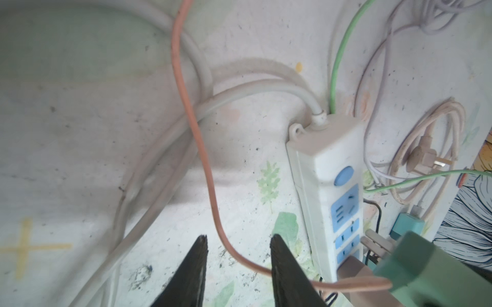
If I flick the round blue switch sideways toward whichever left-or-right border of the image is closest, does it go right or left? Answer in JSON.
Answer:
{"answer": "right"}
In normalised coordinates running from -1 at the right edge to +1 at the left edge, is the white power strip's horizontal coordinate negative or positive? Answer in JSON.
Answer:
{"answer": "negative"}
